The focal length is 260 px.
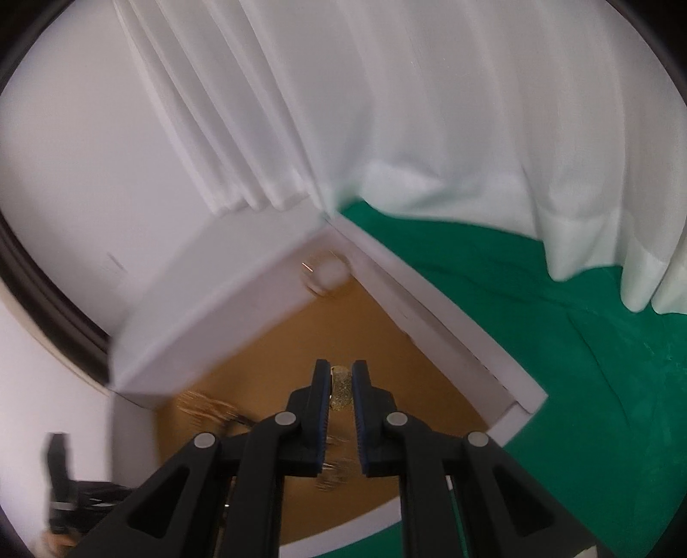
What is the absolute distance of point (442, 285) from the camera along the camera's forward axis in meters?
0.329

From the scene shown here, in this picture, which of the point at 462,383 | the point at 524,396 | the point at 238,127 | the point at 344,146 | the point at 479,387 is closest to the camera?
the point at 524,396

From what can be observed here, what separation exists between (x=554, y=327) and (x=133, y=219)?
3.519 feet

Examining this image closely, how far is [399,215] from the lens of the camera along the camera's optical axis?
444 millimetres

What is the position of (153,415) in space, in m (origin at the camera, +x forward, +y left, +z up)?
(0.354, 0.340, -0.216)

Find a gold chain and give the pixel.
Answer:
(341,389)

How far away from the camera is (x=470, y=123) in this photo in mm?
257

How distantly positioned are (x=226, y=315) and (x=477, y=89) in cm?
44.4

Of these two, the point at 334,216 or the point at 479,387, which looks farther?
the point at 334,216

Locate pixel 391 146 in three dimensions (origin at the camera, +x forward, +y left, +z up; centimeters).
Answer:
(37.4, -8.3, 24.4)

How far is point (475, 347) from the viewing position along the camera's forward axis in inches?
6.58

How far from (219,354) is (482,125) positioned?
498mm

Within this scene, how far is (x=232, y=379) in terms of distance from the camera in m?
0.347

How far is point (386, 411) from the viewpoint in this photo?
0.264ft

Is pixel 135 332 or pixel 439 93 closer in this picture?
pixel 439 93

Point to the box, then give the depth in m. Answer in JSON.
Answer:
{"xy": [223, 318], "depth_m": 0.337}

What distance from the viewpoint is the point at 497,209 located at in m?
0.334

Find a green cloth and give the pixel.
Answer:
(579, 365)

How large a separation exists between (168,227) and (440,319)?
0.926 metres

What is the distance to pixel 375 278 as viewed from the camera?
28.9 centimetres
